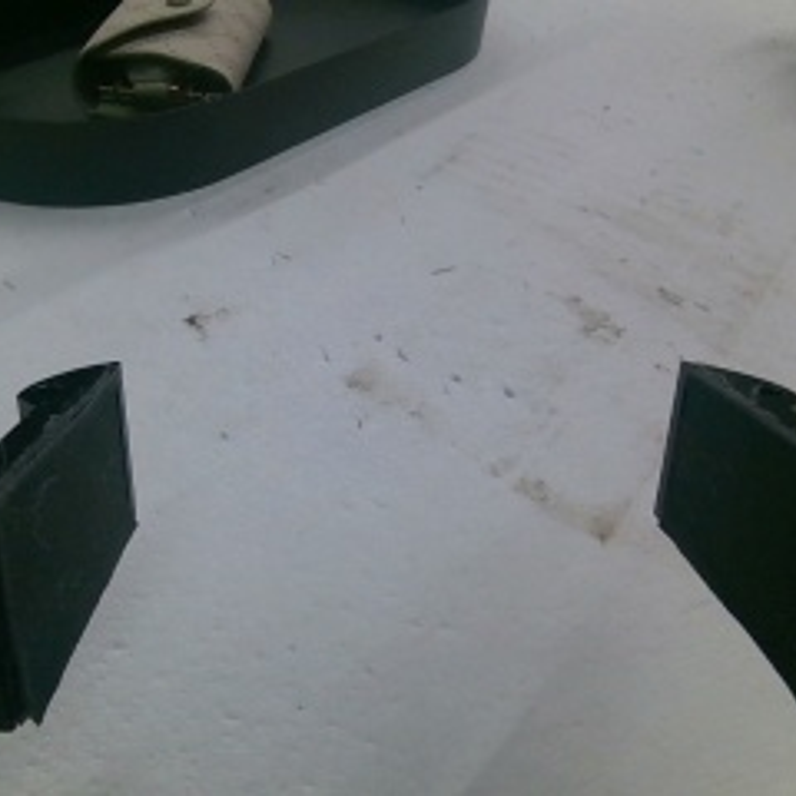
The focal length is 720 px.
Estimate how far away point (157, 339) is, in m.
0.198
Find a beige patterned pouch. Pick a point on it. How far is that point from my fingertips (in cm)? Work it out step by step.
Where the fingertips would meet: pixel (393, 445), depth ~ 11.4 cm
Beige patterned pouch: pixel (174, 48), depth ~ 27.4 cm
Forward = object depth - fingertip depth = 27.4 - 11.4 = 16.0 cm
Right of the fingertips ~ -7.0 cm
Down from the fingertips ~ -14.1 cm
Distance = sqrt(forward**2 + right**2 + down**2) = sqrt(16.0**2 + (-7.0)**2 + (-14.1)**2) = 22.4 cm
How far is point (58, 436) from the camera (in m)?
0.082
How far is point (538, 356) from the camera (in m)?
0.201
